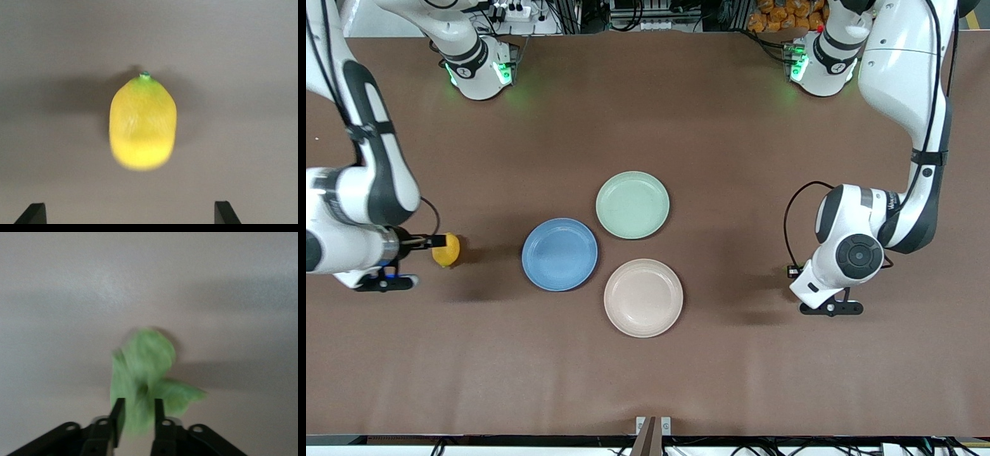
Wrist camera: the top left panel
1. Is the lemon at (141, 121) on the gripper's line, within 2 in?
Yes
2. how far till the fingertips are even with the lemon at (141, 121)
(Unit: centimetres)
7.5 cm
